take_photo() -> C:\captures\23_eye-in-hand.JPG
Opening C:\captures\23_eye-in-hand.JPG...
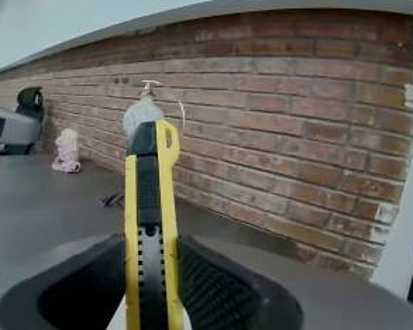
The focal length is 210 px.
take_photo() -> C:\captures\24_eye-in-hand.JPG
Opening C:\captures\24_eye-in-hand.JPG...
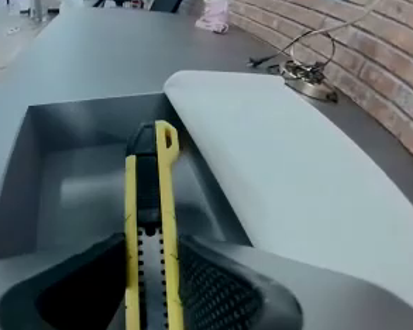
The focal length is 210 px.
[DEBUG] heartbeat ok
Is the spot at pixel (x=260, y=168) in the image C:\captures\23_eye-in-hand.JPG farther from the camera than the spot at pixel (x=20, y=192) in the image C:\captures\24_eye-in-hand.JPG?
yes

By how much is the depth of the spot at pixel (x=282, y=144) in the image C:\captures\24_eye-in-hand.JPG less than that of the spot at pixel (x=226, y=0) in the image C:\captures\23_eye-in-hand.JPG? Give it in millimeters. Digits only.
366

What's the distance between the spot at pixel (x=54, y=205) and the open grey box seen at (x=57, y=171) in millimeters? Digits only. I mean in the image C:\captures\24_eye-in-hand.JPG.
34

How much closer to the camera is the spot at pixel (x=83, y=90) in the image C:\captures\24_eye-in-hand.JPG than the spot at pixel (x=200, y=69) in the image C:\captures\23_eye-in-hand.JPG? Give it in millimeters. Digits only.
465

